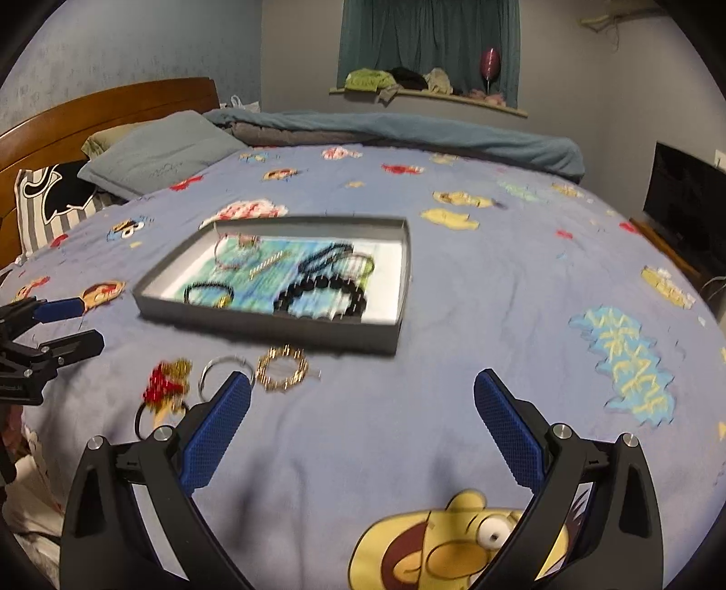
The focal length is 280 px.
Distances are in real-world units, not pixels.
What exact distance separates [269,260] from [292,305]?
0.102 m

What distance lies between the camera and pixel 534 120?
1.587 m

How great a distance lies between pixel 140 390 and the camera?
6.91 inches

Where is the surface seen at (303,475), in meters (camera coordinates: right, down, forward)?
(-0.032, 0.103, 0.135)

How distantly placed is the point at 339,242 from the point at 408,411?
0.822 feet

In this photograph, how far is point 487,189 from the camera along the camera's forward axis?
23.88 inches

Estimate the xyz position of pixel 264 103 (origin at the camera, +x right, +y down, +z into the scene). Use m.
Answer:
(-0.855, -1.745, 1.964)

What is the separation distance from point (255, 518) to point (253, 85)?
2.654m

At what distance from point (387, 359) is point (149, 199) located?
763 millimetres

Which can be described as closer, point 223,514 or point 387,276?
point 223,514

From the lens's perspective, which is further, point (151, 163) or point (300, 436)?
point (151, 163)

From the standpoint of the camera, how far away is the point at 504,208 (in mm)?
496

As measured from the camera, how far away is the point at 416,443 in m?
0.150

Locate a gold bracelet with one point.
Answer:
(282,368)

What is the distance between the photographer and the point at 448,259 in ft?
1.076

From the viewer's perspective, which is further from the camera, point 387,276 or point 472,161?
point 472,161

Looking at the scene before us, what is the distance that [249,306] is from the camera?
0.871ft

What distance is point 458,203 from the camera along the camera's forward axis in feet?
1.657
